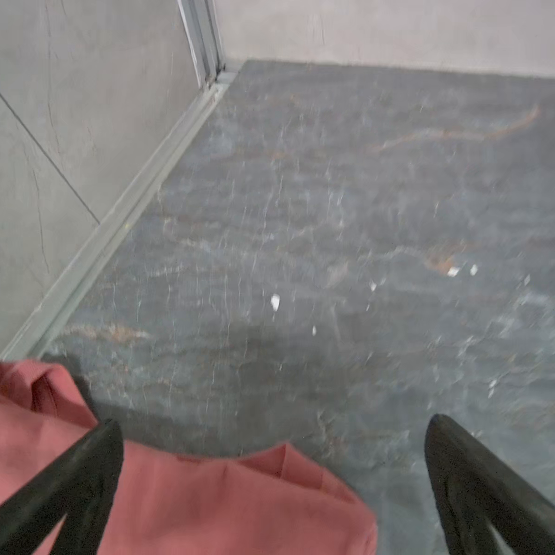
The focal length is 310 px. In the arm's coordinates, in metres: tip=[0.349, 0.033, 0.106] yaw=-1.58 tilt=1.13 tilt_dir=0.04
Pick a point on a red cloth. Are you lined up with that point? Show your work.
Red cloth: pixel (263, 502)
Going straight down, the gripper lands at: (288, 475)
Error right in the picture ≈ -0.012 m
Error up in the picture ≈ -0.010 m
Picture right, in the arm's axes = (cos(yaw), sin(yaw)) = (cos(-1.58), sin(-1.58)) = (-0.009, -1.000)
Picture up, in the arm's axes = (-sin(yaw), cos(yaw)) = (1.000, -0.009)
Move = error right × picture right + error up × picture up = -0.012 × (-0.009, -1.000) + (-0.010) × (1.000, -0.009) = (-0.010, 0.012) m
Goal = tip + move = (0.349, 0.033) + (-0.010, 0.012) = (0.339, 0.045) m
Distance to move = √((-0.010)² + 0.012²) = 0.016 m
Lined up (within 0.02 m)? 0.016 < 0.02, so yes
